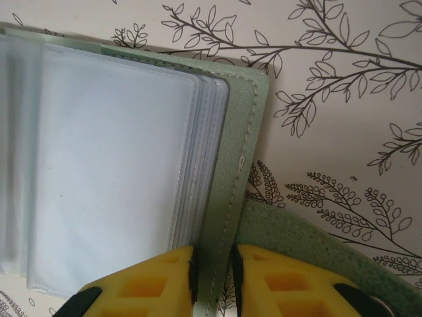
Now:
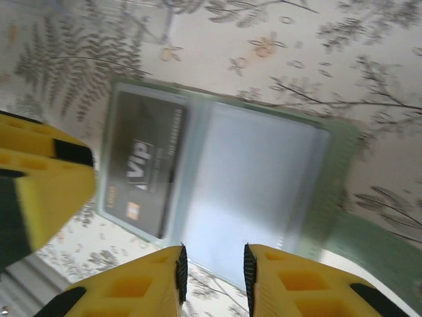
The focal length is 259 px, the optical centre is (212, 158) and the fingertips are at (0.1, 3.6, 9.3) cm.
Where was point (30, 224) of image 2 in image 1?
out of view
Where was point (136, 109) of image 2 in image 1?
out of view
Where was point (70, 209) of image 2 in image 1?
out of view
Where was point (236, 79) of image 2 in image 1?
[110, 9]
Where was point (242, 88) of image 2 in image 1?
[121, 24]
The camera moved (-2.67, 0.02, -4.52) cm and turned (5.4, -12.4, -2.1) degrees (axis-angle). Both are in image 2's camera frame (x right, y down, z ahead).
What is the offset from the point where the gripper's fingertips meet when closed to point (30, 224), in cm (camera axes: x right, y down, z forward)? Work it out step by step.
In image 1: out of view, so can't triangulate
Estimated depth ≈ 10.3 cm
Right of the camera ≈ -7.4 cm
Down from the camera ≈ 2.7 cm
Offset = (right, down, depth) − fingertips = (-7.4, 2.7, 10.3) − (0.1, 3.6, 9.3) = (-7.5, -0.9, 1.0) cm
Would closing now pinch that exact spot? no
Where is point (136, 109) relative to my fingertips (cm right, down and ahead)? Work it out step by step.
In image 1: out of view, so can't triangulate
Estimated depth ≈ 17.3 cm
Right of the camera = (x − centre x) × depth ÷ focal length = (136 − 212) × 17.3 ÷ 259 = -5.1 cm
Down from the camera = (y − centre y) × depth ÷ focal length = (109 − 158) × 17.3 ÷ 259 = -3.3 cm
Offset = (right, down, depth) − fingertips = (-5.1, -3.3, 17.3) − (0.1, 3.6, 9.3) = (-5.2, -6.9, 8.0) cm
Would closing now pinch that exact spot? no
